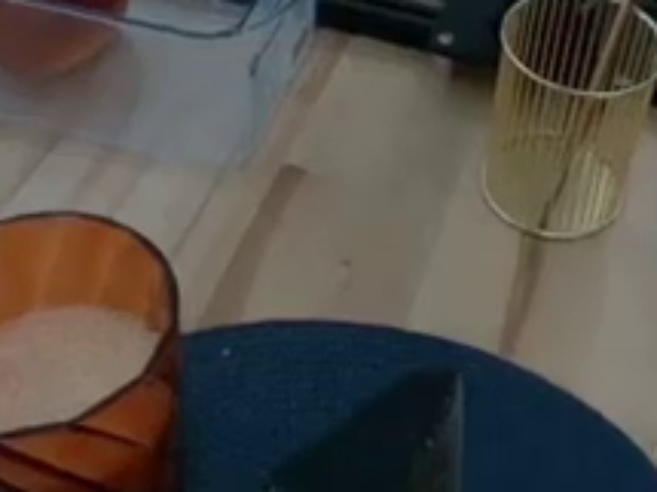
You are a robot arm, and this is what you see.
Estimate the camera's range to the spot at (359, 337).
I'd estimate 47.4 cm.
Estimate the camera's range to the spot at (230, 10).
I'd estimate 63.6 cm.
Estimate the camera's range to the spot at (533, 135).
I'd estimate 47.8 cm.
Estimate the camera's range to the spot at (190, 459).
I'd estimate 43.8 cm.
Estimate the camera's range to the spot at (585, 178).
I'd estimate 48.7 cm.
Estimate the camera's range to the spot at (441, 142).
I'd estimate 56.3 cm.
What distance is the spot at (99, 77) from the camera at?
Around 52.4 cm.
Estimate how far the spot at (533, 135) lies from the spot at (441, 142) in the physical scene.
They're about 9.2 cm apart.
